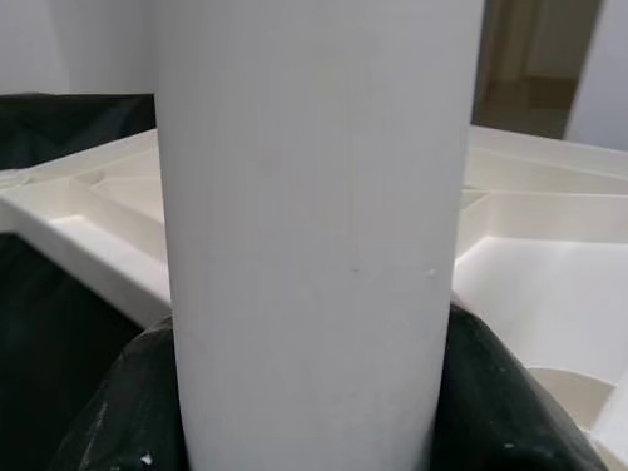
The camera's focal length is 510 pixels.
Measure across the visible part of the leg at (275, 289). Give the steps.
True size ≈ 3.5 cm
Endpoints: (171, 289), (450, 289)
Size in the image = 450 − 171 = 279 px
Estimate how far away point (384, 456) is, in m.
0.06
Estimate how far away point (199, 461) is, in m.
0.07
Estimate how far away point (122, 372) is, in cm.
6.9
